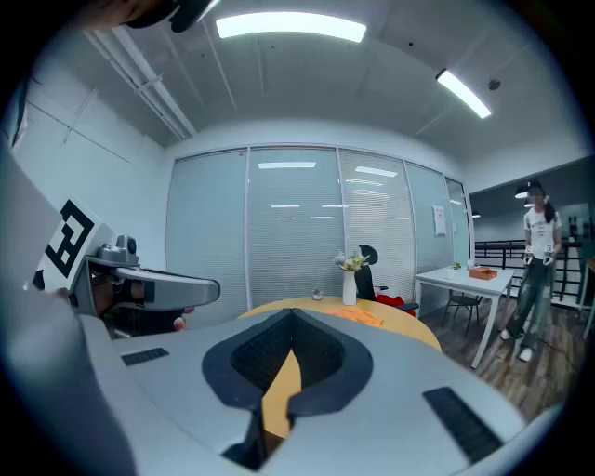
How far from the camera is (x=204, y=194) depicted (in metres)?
1.410

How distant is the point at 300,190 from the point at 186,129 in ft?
5.877

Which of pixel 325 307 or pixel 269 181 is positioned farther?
pixel 269 181

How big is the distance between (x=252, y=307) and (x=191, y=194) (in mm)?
1474

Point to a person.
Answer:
(532, 271)

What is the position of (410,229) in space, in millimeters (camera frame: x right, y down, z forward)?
(1596, -153, 1598)

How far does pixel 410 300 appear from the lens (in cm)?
154.5

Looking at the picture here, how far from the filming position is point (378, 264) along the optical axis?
154.2cm

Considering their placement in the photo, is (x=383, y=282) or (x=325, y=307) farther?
(x=383, y=282)

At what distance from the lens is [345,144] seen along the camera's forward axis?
1.574 m

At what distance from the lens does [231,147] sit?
1.433 meters

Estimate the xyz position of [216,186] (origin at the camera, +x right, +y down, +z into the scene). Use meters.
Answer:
(-0.889, -0.617, 1.425)

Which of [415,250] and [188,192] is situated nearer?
[188,192]

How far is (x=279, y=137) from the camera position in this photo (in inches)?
59.50

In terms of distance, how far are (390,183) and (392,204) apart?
11.50 inches

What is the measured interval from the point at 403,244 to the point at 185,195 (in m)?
2.802

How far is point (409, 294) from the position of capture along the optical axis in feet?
5.087

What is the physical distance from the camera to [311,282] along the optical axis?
1484 millimetres
